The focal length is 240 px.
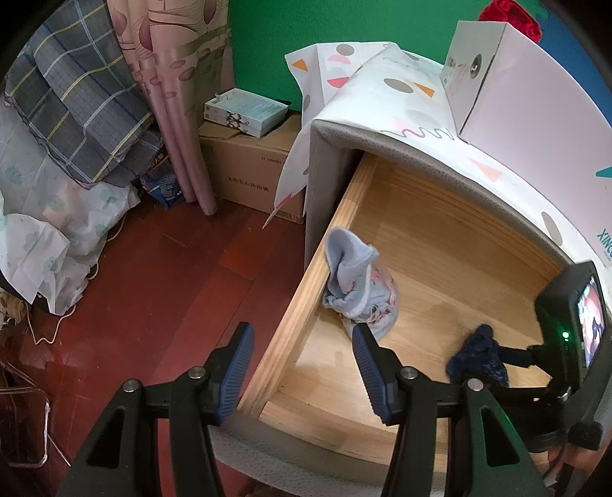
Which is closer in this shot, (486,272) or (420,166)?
(420,166)

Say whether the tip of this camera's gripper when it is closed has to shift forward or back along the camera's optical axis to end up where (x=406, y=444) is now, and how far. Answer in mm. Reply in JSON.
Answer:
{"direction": "back", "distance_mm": 87}

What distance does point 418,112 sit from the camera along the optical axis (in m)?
0.145

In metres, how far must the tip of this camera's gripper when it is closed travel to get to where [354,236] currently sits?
0.058

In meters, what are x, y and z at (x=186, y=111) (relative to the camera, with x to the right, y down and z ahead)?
(-0.208, -0.272, 0.319)

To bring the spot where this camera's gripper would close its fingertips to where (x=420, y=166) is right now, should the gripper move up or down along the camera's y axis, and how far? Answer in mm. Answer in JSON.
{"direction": "up", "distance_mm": 96}

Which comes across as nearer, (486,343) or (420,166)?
(420,166)

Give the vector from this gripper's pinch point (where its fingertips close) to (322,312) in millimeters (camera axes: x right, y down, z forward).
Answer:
(19, 12, 87)

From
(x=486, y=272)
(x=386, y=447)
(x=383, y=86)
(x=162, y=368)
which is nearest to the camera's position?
(x=386, y=447)

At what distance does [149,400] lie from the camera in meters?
0.061

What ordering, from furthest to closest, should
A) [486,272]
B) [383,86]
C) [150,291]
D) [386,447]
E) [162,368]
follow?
[150,291] → [162,368] → [486,272] → [383,86] → [386,447]

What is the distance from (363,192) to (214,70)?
0.498 meters

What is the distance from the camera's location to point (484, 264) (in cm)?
24.1

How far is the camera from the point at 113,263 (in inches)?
22.62

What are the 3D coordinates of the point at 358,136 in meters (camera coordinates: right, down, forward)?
(0.036, -0.081, 0.131)

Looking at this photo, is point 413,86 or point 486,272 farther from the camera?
point 486,272

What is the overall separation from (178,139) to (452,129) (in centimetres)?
45.4

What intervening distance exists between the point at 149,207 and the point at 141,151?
26.4 centimetres

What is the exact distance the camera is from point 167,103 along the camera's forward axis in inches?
11.27

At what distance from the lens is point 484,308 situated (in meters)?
0.218

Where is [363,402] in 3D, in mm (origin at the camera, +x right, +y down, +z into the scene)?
(57, 128, 184)

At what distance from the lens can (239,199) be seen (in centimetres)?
63.5

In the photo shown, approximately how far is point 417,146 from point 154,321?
0.638 metres

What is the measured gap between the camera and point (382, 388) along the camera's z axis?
0.230ft

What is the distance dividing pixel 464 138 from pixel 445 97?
9.6 centimetres

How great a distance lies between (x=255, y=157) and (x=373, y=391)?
495 mm

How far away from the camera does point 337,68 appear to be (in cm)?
28.5
